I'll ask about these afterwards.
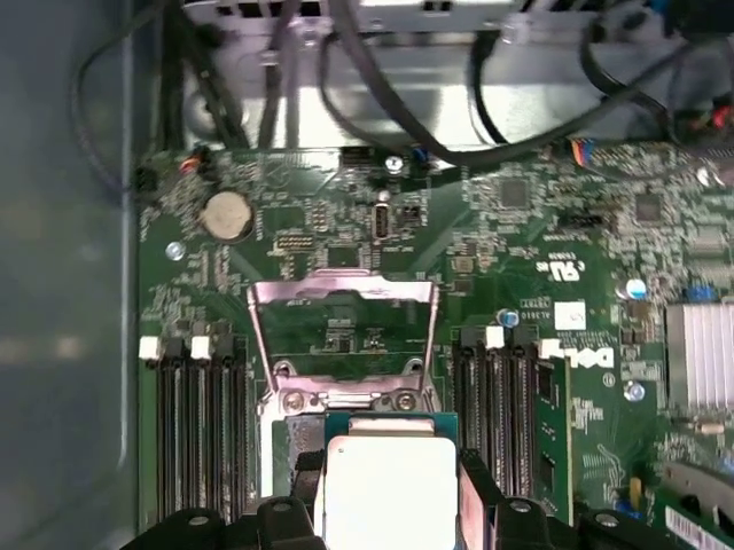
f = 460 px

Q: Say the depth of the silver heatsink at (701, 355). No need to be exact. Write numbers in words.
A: seven inches
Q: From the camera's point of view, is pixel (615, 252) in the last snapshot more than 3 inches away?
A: yes
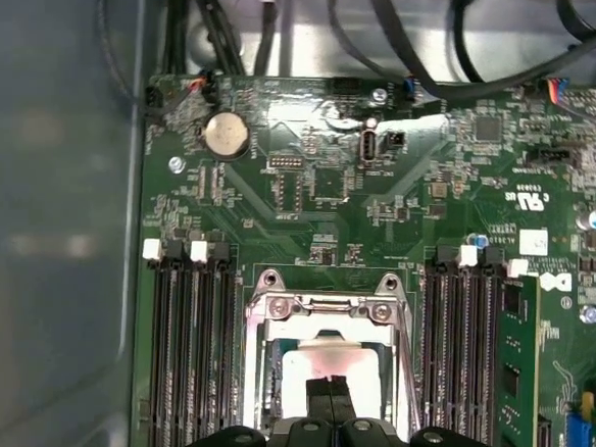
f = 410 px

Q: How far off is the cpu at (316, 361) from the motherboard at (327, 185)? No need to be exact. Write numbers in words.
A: three inches
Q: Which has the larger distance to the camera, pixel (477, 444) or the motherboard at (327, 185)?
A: the motherboard at (327, 185)
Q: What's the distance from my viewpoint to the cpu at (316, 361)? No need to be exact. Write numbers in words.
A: seven inches
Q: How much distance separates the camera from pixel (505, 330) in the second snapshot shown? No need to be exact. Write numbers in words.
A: seven inches
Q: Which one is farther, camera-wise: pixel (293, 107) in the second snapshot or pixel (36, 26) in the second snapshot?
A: pixel (293, 107) in the second snapshot
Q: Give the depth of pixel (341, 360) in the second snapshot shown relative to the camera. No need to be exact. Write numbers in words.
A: seven inches
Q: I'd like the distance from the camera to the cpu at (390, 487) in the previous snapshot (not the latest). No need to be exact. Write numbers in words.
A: six inches
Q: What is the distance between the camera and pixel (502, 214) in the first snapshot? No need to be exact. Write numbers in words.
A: eight inches
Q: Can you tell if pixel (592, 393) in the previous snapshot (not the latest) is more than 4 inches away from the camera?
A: yes
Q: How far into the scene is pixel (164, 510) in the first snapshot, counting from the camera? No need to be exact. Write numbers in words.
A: seven inches
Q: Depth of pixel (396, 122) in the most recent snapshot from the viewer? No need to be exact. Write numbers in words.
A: eight inches
